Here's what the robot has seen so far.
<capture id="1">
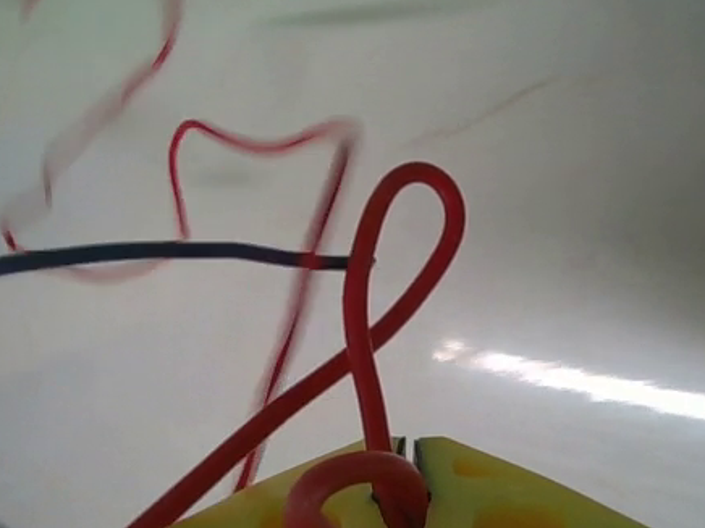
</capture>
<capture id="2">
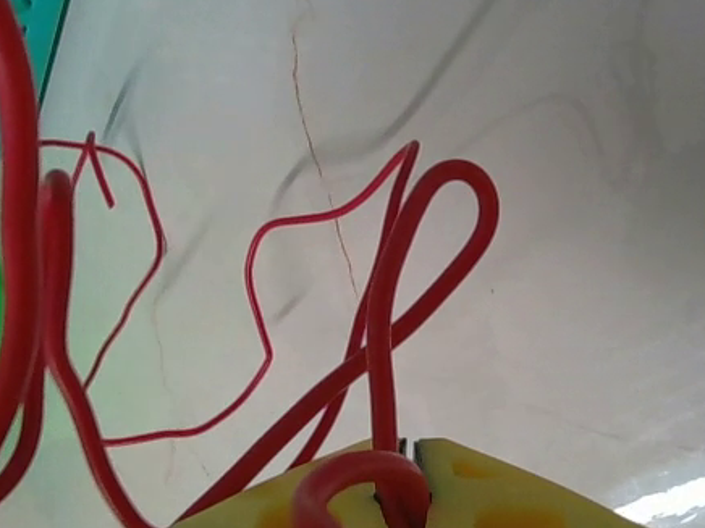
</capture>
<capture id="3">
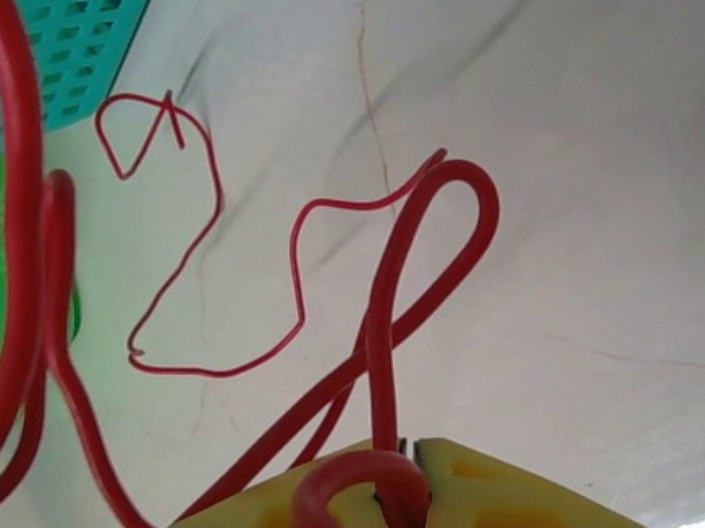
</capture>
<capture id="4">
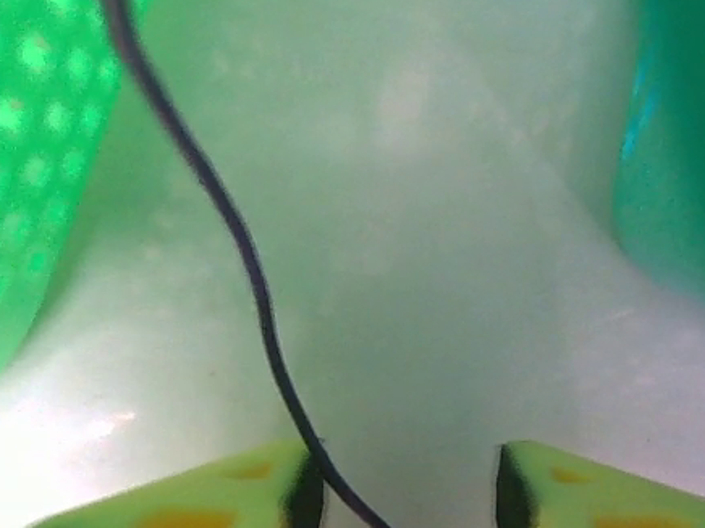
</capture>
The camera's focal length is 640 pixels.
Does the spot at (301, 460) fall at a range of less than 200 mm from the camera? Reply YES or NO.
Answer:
YES.
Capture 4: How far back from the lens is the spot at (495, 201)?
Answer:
111 mm.
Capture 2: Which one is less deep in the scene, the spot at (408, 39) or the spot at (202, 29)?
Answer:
The spot at (408, 39).
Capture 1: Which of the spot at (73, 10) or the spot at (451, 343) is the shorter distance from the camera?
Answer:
The spot at (451, 343).
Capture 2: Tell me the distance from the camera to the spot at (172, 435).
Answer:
256 mm.
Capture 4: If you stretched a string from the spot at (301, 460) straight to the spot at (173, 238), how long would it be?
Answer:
47 mm.
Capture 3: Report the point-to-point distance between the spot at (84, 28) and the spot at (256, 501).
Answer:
193 mm.
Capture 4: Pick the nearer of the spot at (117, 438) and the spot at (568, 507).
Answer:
The spot at (568, 507).
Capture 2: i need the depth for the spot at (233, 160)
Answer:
176 mm.
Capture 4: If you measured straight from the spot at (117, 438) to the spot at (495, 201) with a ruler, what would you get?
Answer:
76 mm.
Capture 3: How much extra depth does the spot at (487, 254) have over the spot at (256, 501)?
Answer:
91 mm.
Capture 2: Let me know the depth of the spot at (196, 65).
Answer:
173 mm.
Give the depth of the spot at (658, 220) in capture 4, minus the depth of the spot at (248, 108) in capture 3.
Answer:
-103 mm.
